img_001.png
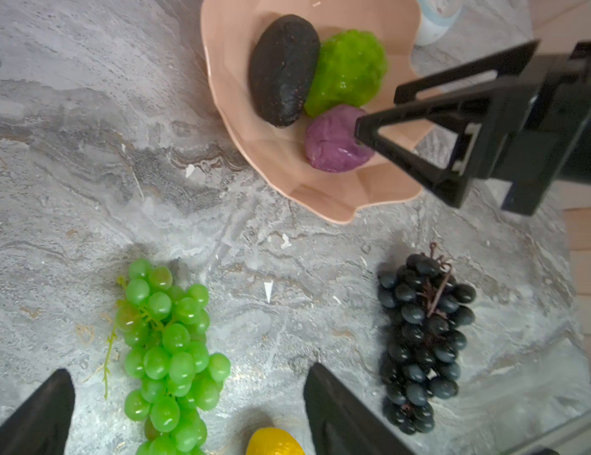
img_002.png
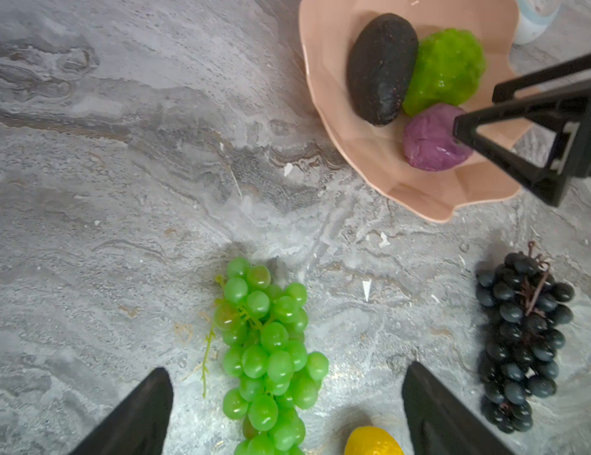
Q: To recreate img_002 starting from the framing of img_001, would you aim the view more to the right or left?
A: Left.
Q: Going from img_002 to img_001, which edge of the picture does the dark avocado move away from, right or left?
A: Right.
